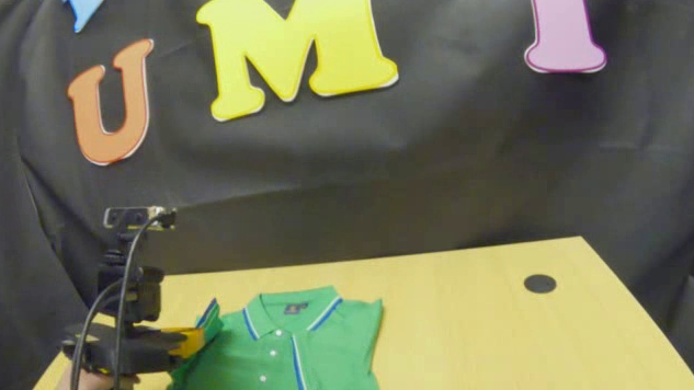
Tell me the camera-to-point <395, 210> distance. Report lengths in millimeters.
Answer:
633 mm
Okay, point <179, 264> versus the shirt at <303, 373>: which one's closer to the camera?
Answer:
the shirt at <303, 373>
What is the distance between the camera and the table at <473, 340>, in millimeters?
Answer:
403 mm
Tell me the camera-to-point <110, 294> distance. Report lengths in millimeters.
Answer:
270 mm
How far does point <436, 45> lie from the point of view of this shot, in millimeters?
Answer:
519 mm
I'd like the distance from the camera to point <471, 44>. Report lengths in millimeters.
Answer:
505 mm
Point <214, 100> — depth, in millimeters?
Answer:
622 mm
